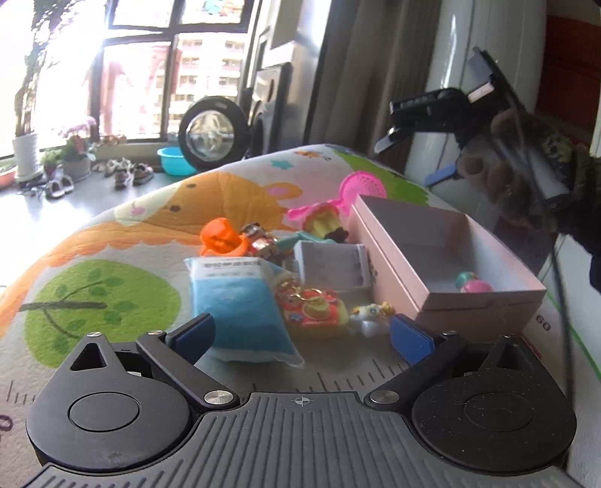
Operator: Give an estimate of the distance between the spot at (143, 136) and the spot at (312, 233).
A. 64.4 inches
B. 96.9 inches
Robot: B.
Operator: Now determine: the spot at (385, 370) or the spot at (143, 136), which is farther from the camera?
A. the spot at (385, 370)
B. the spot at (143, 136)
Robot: B.
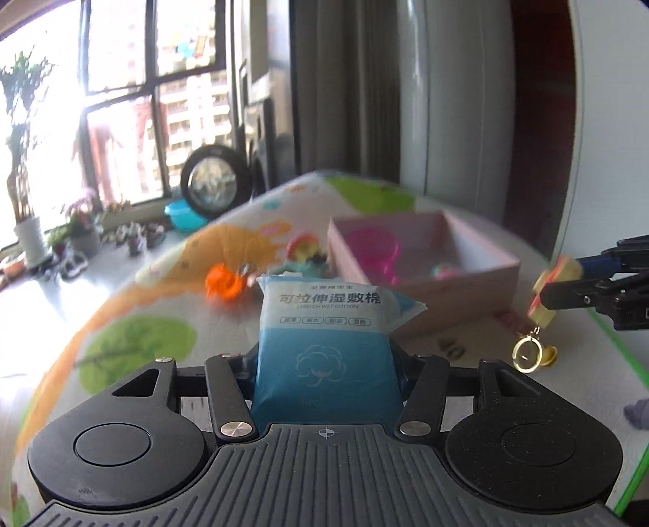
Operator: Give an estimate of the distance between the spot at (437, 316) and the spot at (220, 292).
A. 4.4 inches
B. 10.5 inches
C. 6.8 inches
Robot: B.
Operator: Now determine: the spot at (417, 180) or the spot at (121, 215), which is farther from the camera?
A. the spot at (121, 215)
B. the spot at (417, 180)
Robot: A.
